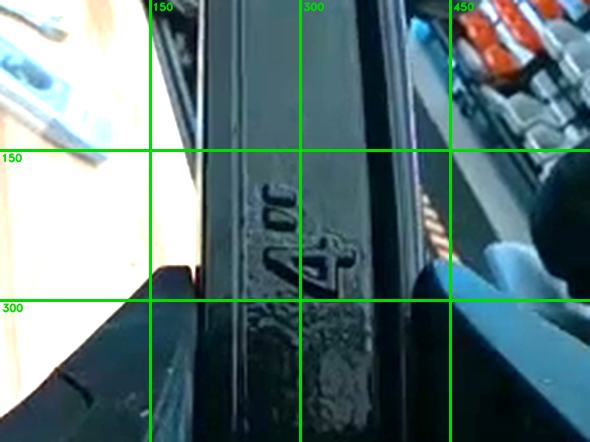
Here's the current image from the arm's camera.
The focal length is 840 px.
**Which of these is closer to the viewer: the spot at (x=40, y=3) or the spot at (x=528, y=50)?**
the spot at (x=40, y=3)

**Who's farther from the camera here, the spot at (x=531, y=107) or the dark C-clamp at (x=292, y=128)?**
the spot at (x=531, y=107)

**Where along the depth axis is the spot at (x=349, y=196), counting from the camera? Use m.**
0.104 m

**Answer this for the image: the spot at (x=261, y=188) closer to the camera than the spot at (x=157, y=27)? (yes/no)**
yes

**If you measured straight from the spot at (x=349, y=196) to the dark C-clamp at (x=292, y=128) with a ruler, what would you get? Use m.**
0.011 m

